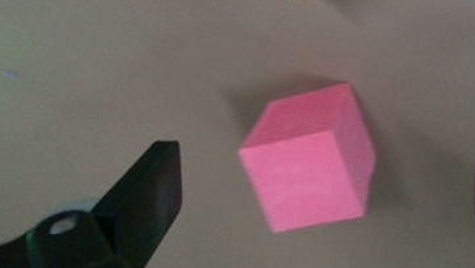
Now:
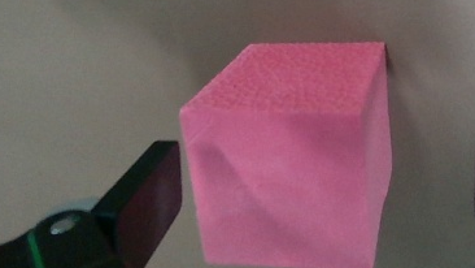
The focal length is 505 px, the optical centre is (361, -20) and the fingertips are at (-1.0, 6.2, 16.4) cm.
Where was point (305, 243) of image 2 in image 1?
[322, 208]
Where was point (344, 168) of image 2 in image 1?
[330, 160]
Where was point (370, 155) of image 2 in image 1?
[348, 150]
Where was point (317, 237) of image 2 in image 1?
[327, 203]
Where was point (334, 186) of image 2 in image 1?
[327, 170]
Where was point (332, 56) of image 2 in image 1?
[317, 98]
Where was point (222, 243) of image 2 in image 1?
[279, 219]
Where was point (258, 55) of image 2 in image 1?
[276, 107]
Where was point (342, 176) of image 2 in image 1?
[330, 164]
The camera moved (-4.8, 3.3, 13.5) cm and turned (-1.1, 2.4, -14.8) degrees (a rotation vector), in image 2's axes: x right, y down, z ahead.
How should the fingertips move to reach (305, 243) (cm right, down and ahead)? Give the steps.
In image 1: (322, 208)
Lens distortion: small
With the camera's turn undone = (322, 208) rotated by (1.1, -2.4, 14.8) degrees = (246, 178)
Shift in y = 178 - 243 = -65 px
Pixels from centre = 178 - (-20) = 198 px
Depth = (focal length × move down - pixels from centre × move ahead) / shift = (505 × 3.3 - 198 × 13.5) / (-65) = (1666.5 - 2673) / (-65) = -1006.5 / (-65) = 15.5 cm
Right of the camera = (x - centre x) × depth / focal length = (305 - 361) × 15.5 / 505 = -1.7 cm
Down from the camera = (y - centre y) × depth / focal length = (243 - (-20)) × 15.5 / 505 = 8.1 cm
Offset = (right, down, depth) - fingertips = (-1.7, 8.1, 15.5) - (-1.0, 6.2, 16.4) = (-0.7, 1.9, -0.9) cm
Is that point where the fingertips would close? maybe
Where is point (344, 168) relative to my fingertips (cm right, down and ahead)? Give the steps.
In image 1: (330, 160)
Lens distortion: small
With the camera's turn undone = (330, 160) rotated by (1.1, -2.4, 14.8) degrees = (265, 134)
Shift in x = 265 - 344 = -79 px
Pixels from centre = 265 - 361 = -96 px
Depth = (focal length × move right - pixels from centre × move ahead) / shift = (505 × (-4.8) - (-96) × 13.5) / (-79) = (-2424 - (-1296)) / (-79) = -1128 / (-79) = 14.3 cm
Right of the camera = (x - centre x) × depth / focal length = (344 - 361) × 14.3 / 505 = -0.5 cm
Down from the camera = (y - centre y) × depth / focal length = (168 - (-20)) × 14.3 / 505 = 5.3 cm
Offset = (right, down, depth) - fingertips = (-0.5, 5.3, 14.3) - (-1.0, 6.2, 16.4) = (0.5, -0.9, -2.1) cm
Is that point where the fingertips would close? maybe
